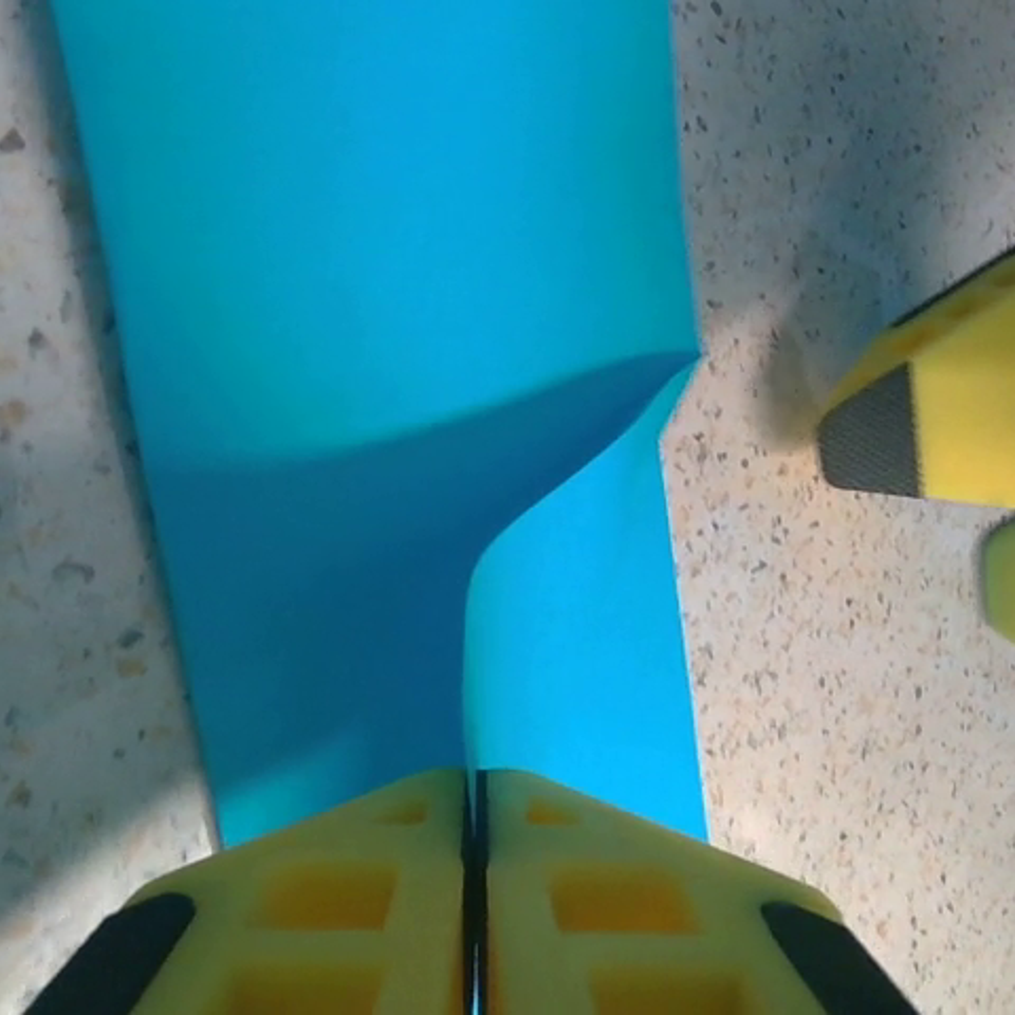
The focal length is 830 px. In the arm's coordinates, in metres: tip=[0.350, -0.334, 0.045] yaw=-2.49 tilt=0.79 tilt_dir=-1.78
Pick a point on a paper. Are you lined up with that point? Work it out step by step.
Paper: at (381, 254)
Spot straight below the gripper: (346, 746)
Gap right in the picture ≈ 0.005 m
Gap up in the picture ≈ 0.072 m
Picture right, in the arm's axes = (cos(yaw), sin(yaw)) = (cos(-2.49), sin(-2.49)) = (-0.795, -0.606)
Picture up, in the arm's axes = (-sin(yaw), cos(yaw)) = (0.606, -0.795)
Move = gap right · picture right + gap up · picture up = 0.005 · (-0.795, -0.606) + 0.072 · (0.606, -0.795) = (0.040, -0.060) m
Goal = tip + move = (0.350, -0.334) + (0.040, -0.060) = (0.390, -0.394) m
Length of the move = √(0.040² + (-0.060)²) = 0.072 m
Lined up (within 0.02 m)? 0.072 ≥ 0.02, so no
